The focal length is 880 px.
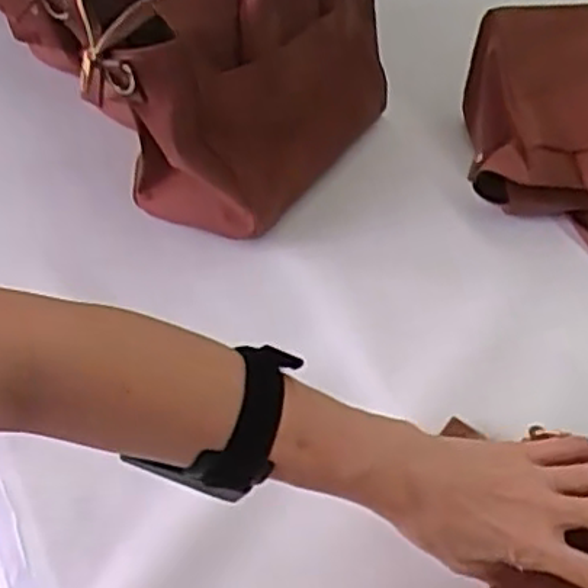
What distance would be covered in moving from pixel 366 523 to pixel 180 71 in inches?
13.84

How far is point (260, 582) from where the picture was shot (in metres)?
0.512

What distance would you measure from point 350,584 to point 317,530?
0.037m

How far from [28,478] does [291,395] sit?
243 millimetres

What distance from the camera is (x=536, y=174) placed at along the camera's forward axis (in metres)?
0.723

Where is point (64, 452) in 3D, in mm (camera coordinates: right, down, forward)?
(-147, 102, 570)

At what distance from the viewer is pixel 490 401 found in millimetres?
728

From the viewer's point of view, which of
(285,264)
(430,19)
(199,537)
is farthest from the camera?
(430,19)

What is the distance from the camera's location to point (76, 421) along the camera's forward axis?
361mm

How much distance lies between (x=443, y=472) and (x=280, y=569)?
0.419ft

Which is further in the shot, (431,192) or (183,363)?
(431,192)

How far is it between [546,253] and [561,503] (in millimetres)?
321

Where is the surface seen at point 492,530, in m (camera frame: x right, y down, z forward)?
(0.102, 0.121, 0.445)

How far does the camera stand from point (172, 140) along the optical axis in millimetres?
675

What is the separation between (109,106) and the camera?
2.690 ft

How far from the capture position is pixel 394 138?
2.781 ft

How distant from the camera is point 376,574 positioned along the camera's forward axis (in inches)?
19.83

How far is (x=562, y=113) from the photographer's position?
775 mm

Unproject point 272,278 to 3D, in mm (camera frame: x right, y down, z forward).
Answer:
(-18, -14, 754)

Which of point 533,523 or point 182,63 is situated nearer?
point 533,523

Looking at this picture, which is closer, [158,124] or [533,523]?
[533,523]

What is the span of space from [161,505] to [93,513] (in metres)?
0.045

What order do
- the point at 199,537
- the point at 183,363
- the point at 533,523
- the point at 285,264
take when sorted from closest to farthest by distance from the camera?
the point at 183,363, the point at 533,523, the point at 199,537, the point at 285,264
